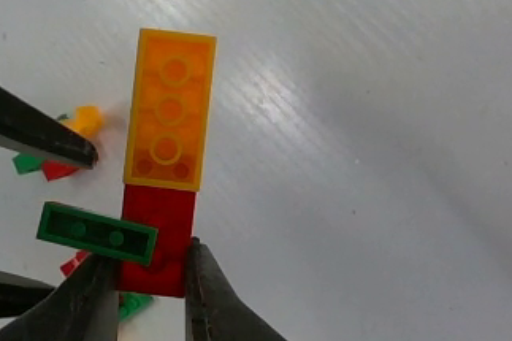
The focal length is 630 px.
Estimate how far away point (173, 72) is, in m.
0.128
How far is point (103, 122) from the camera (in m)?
0.305
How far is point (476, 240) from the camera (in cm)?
23.1
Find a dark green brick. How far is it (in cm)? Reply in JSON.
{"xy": [95, 232], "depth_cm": 13.0}
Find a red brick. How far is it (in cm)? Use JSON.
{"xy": [165, 238], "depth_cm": 13.6}
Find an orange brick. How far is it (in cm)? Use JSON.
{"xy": [176, 108], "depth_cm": 12.8}
